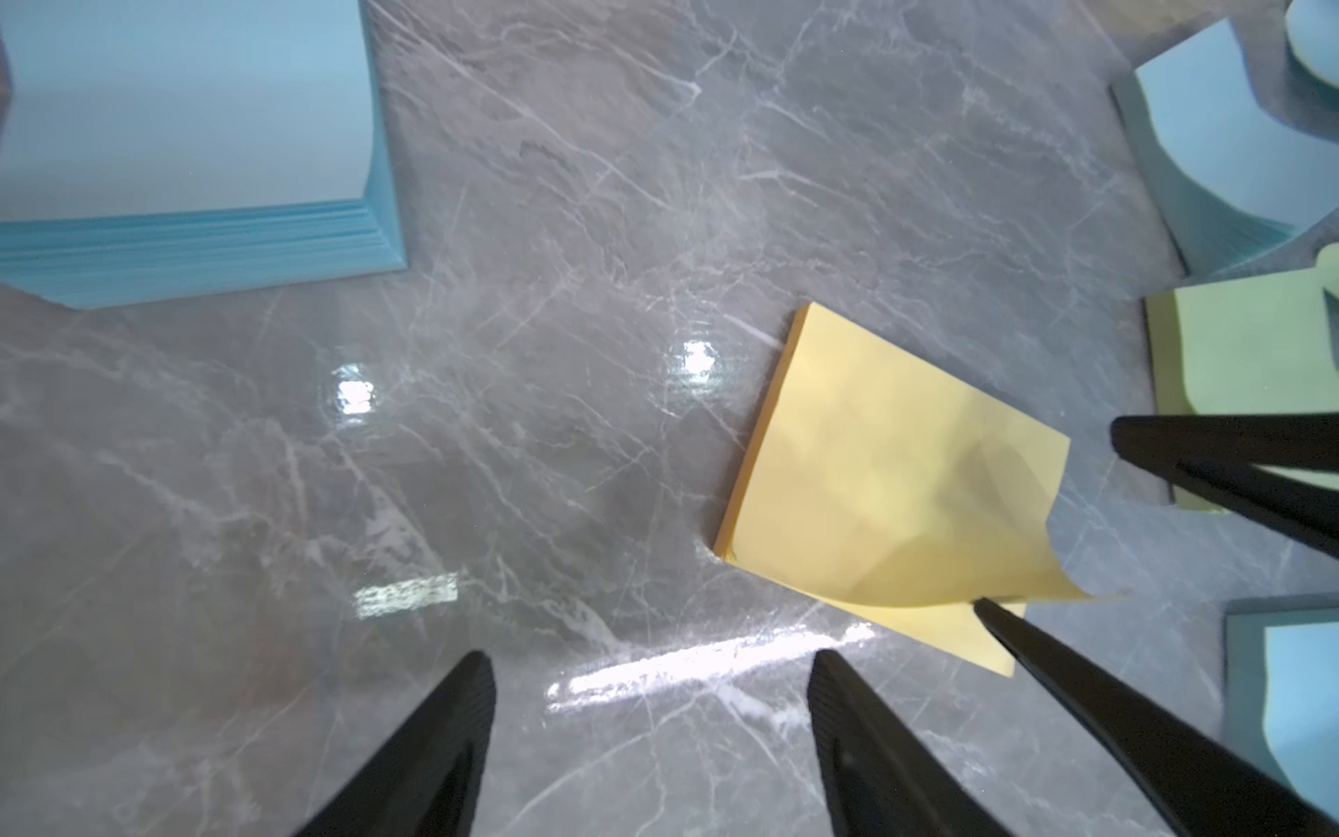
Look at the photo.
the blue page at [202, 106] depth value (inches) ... 4
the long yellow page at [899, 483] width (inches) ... 3
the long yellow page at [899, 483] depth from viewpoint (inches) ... 6
